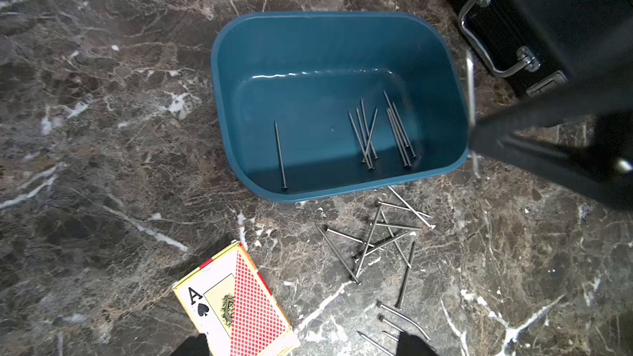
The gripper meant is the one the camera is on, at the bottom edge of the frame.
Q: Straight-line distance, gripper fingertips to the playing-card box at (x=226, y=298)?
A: Around 0.141m.
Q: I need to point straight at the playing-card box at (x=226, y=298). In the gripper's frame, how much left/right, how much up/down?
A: Left by 0.068m / down by 0.076m.
